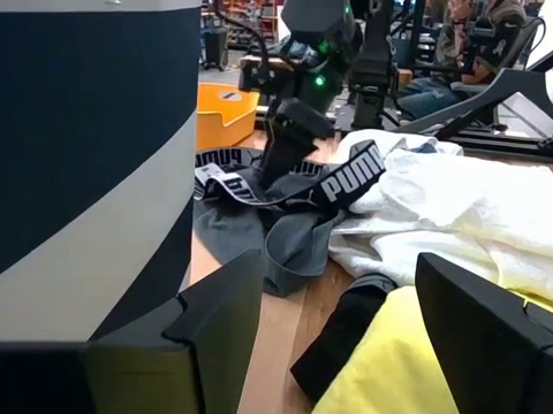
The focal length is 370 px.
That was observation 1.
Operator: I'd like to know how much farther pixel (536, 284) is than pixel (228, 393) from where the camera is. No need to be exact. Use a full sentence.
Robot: Measured from the camera, pixel (536, 284) sits behind pixel (228, 393) by 175 millimeters.
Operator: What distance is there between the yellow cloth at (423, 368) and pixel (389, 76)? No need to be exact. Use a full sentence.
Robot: Taking depth into account, the yellow cloth at (423, 368) and pixel (389, 76) are 582 millimeters apart.
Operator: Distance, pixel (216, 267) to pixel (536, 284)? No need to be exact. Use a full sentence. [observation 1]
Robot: Taking depth into account, pixel (216, 267) and pixel (536, 284) are 280 millimeters apart.
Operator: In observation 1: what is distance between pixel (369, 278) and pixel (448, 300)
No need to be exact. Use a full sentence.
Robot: Pixel (448, 300) lies at a distance from pixel (369, 278) of about 220 millimeters.
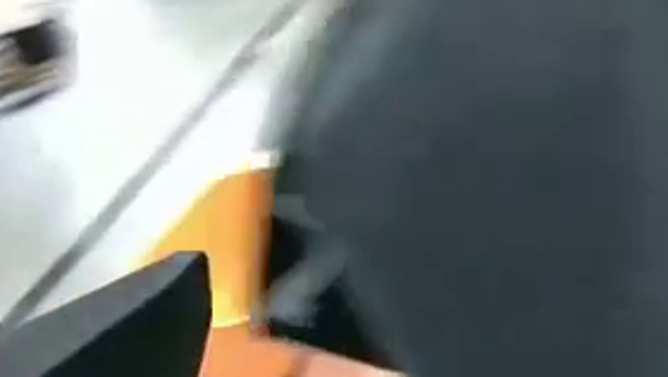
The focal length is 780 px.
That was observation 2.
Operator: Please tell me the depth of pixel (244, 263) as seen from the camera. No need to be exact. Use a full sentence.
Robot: From the viewpoint of this photo, pixel (244, 263) is 772 millimeters away.
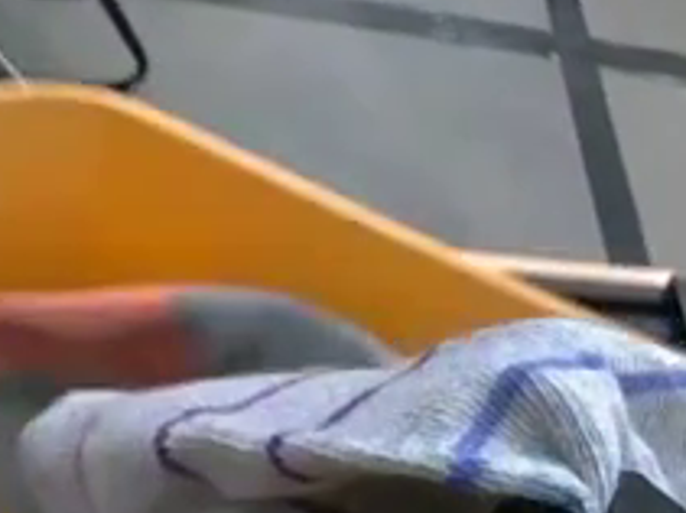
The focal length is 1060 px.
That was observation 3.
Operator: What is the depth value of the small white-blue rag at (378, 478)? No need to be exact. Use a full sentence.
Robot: The small white-blue rag at (378, 478) sits 106 millimeters from the camera.
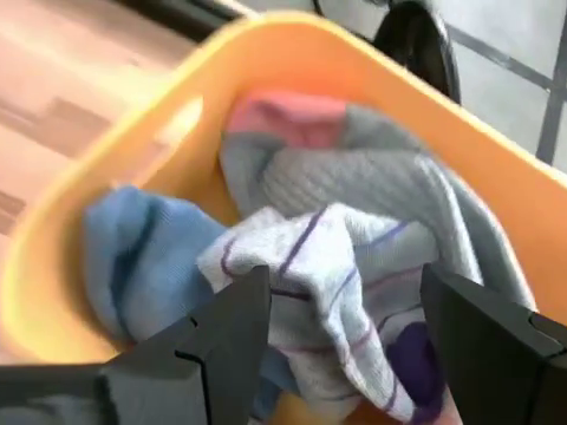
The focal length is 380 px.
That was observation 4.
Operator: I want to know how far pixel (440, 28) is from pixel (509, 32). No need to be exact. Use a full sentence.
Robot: The actual distance between pixel (440, 28) and pixel (509, 32) is close to 1648 millimeters.
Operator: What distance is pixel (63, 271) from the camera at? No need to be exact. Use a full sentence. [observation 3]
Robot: The camera is separated from pixel (63, 271) by 240 millimeters.
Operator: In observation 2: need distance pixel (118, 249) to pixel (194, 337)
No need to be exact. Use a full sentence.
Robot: The estimated distance from pixel (194, 337) to pixel (118, 249) is 2546 millimeters.
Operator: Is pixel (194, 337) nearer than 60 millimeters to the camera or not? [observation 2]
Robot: No
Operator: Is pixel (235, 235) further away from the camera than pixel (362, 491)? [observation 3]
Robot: Yes
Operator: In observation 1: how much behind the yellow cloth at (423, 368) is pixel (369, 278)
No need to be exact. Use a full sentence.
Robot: Compared with the yellow cloth at (423, 368), pixel (369, 278) is farther from the lens by 104 millimeters.
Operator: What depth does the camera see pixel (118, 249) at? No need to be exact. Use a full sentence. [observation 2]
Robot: In camera coordinates, pixel (118, 249) has a depth of 2557 millimeters.
